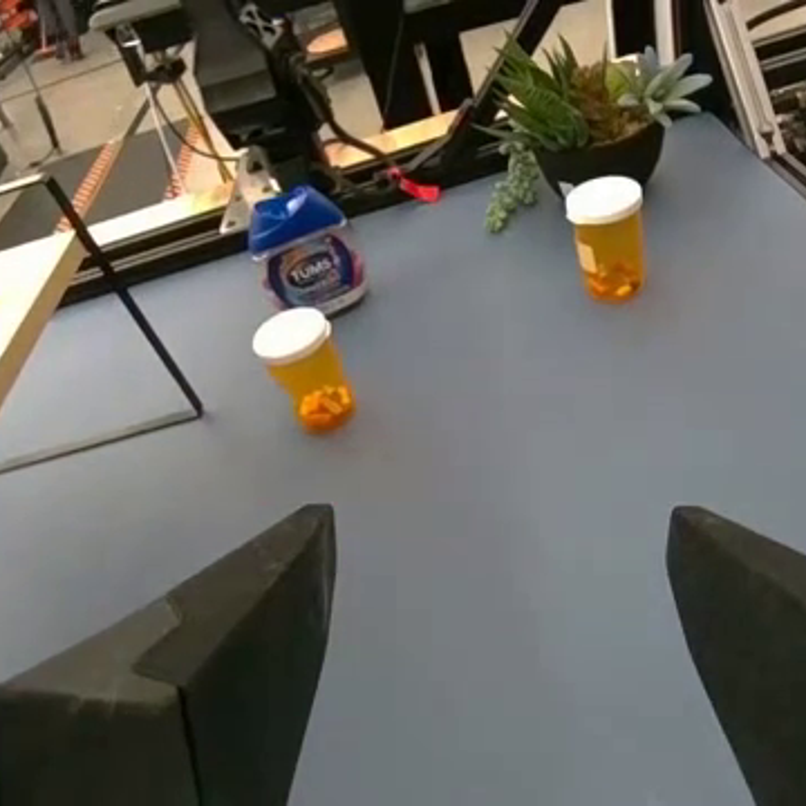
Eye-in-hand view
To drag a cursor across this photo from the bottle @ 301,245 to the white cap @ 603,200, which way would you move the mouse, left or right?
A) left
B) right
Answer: B) right
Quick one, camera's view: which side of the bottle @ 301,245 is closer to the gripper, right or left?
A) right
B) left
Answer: A) right
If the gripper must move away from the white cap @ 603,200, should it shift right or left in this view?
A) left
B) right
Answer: A) left
